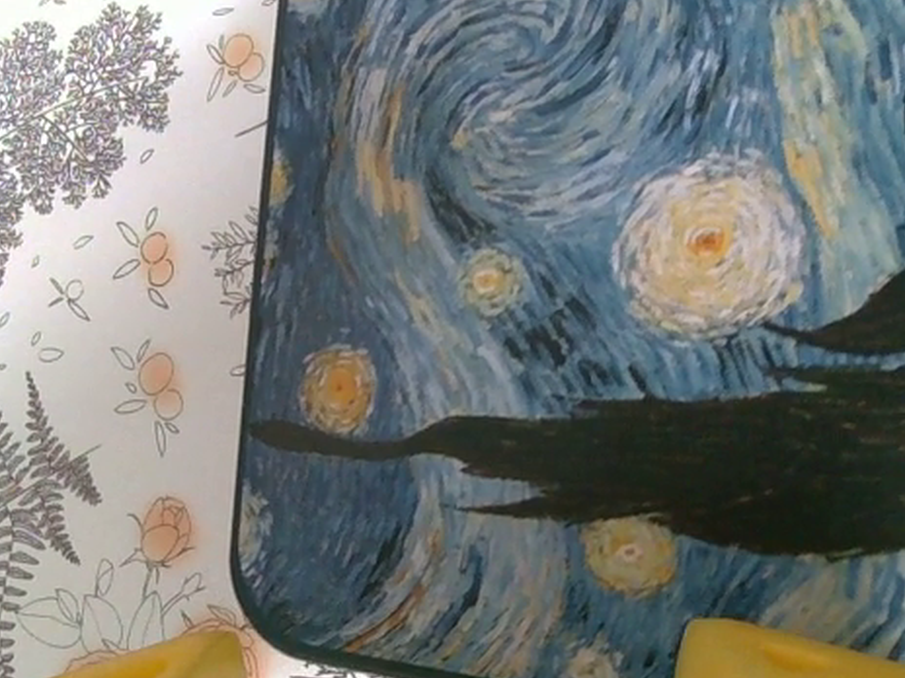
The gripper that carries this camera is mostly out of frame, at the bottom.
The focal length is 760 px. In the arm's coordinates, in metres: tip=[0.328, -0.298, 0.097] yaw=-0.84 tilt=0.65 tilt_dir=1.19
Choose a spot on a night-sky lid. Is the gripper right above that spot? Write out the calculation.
Night-sky lid: pixel (611, 211)
Going straight down, the gripper lands at: (493, 647)
Gap right in the picture ~ 0.019 m
Gap up in the picture ~ 0.057 m
Picture right, in the arm's axes = (cos(yaw), sin(yaw)) = (cos(-0.84), sin(-0.84)) = (0.667, -0.745)
Picture up, in the arm's axes = (-sin(yaw), cos(yaw)) = (0.745, 0.667)
Move = gap right * picture right + gap up * picture up = 0.019 * (0.667, -0.745) + 0.057 * (0.745, 0.667) = (0.055, 0.024) m
New position = tip + move = (0.328, -0.298) + (0.055, 0.024) = (0.383, -0.274) m
Distance to move = sqrt(0.055**2 + 0.024**2) = 0.060 m
Lined up (within 0.02 m)? 0.060 >= 0.02, so no
